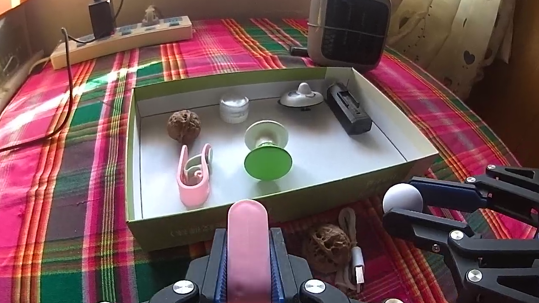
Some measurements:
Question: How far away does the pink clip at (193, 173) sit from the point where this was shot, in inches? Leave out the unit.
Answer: 7.0

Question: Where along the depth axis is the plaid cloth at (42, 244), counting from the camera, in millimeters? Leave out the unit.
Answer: 143

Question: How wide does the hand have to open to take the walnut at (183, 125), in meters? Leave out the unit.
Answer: 0.027

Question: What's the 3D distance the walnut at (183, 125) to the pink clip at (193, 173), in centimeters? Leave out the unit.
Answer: 4.4

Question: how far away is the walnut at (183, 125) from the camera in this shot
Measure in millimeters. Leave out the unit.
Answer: 200

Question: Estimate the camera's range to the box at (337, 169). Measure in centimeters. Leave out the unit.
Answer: 20.7

